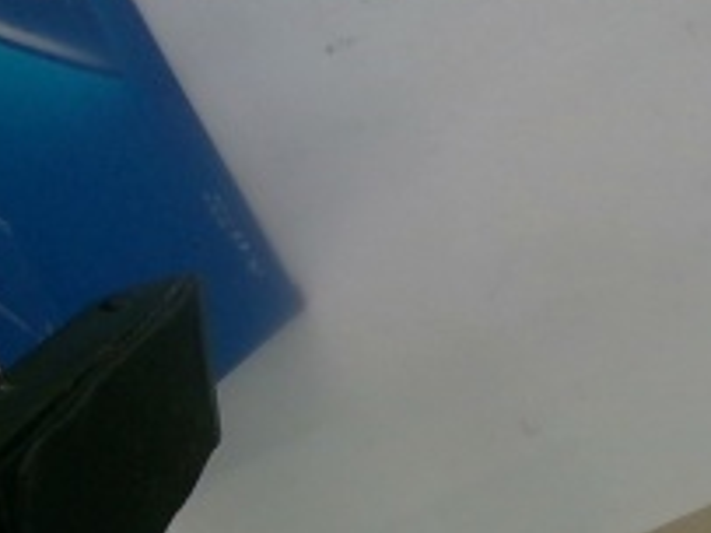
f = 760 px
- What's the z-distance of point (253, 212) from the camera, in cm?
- 29.1 centimetres
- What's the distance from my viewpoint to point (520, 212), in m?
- 0.275 metres
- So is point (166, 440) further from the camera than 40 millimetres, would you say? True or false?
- true
